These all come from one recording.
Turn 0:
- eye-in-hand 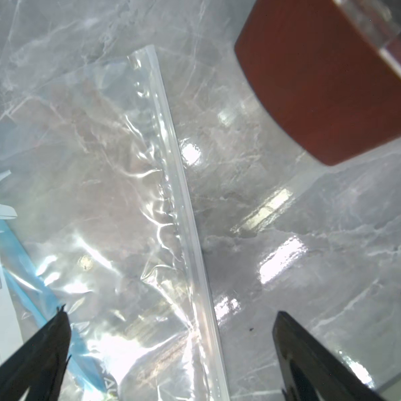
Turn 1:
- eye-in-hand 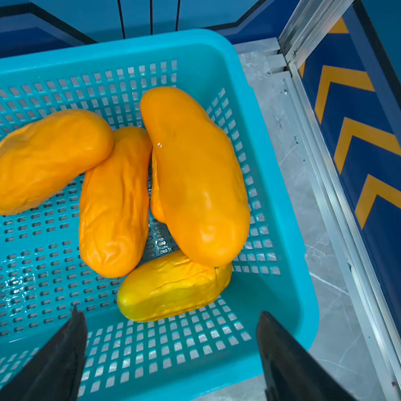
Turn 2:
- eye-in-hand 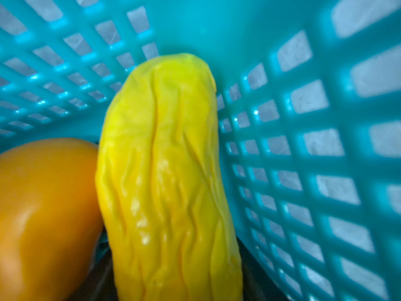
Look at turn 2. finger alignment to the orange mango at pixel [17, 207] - 6.6cm to the left / 3.5cm up
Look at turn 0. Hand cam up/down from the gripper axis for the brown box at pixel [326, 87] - Up
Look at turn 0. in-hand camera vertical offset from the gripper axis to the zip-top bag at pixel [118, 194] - 1.8cm up
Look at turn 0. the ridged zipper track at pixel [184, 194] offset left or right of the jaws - 0.7cm to the right
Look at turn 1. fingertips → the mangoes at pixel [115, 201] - 13.5cm
